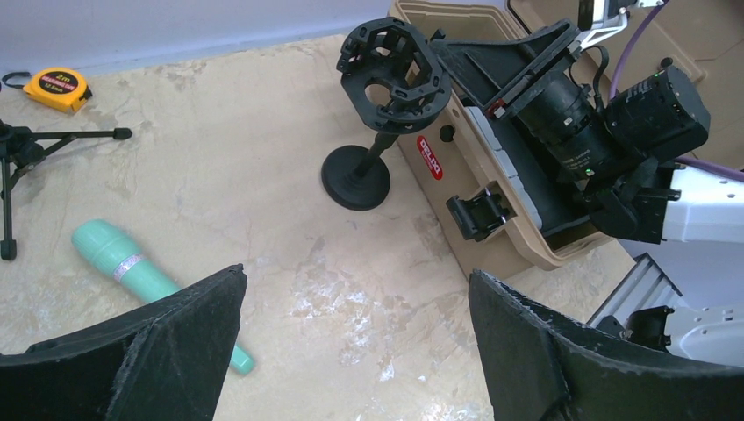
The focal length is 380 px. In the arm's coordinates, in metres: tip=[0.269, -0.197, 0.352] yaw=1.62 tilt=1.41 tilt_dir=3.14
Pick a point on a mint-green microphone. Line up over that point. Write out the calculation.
Mint-green microphone: at (107, 247)
Where the gripper would land: (274, 388)
Gap right in the image ≈ -0.194 m
Gap up in the image ≈ 0.120 m
Image right, in the arm's axes = (cos(yaw), sin(yaw)) = (cos(1.62), sin(1.62)) = (-0.049, 0.999)
Image up, in the arm's axes = (-sin(yaw), cos(yaw)) = (-0.999, -0.049)
Move = gap right × image right + gap up × image up = -0.194 × (-0.049, 0.999) + 0.120 × (-0.999, -0.049) = (-0.110, -0.200) m
New position = tip + move = (0.269, -0.197) + (-0.110, -0.200) = (0.159, -0.397) m
Distance to move = √((-0.110)² + (-0.200)²) = 0.228 m
Lined up to begin with (within 0.02 m)? 0.228 ≥ 0.02, so no
